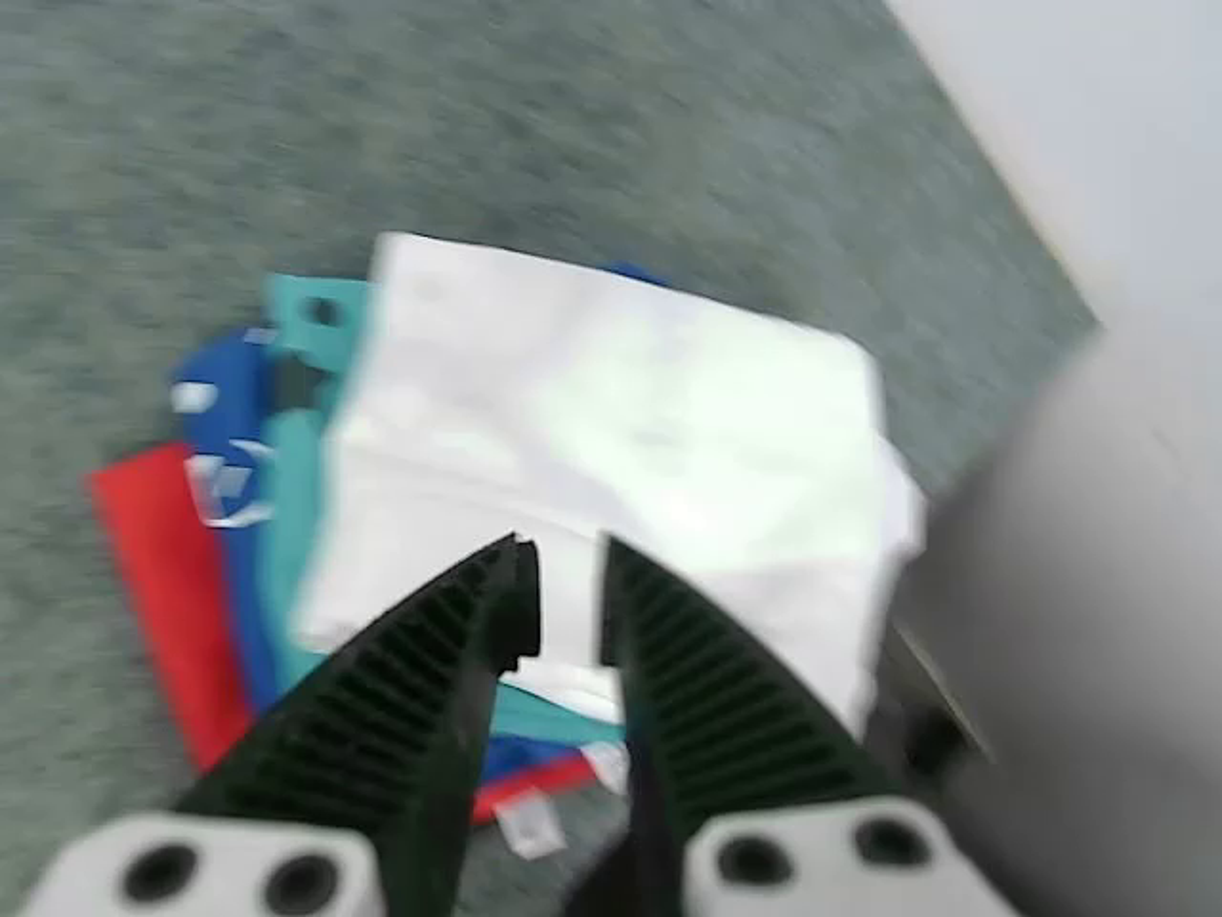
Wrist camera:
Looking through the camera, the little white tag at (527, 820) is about 27.4 centimetres away.
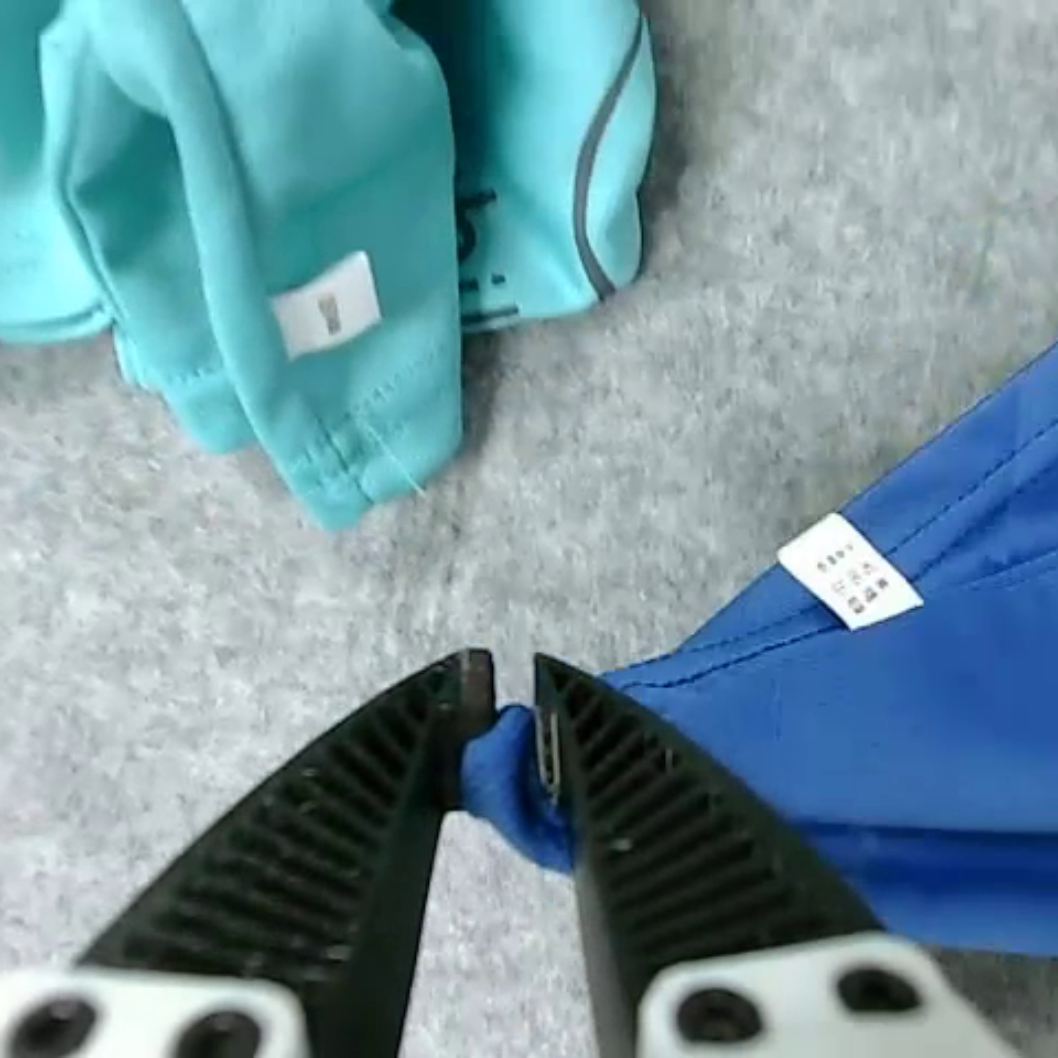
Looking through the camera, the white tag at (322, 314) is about 16.3 centimetres away.
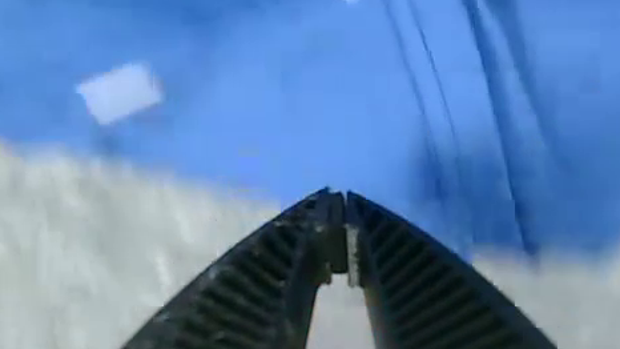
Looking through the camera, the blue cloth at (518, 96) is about 16.9 centimetres away.
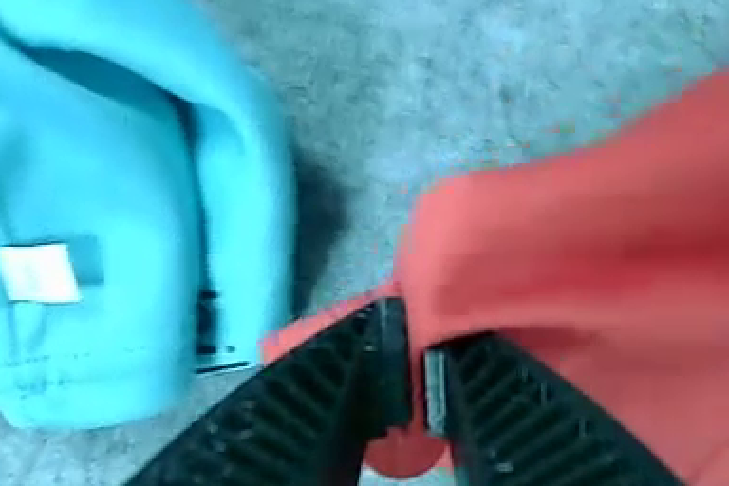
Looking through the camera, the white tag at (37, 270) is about 20.1 centimetres away.
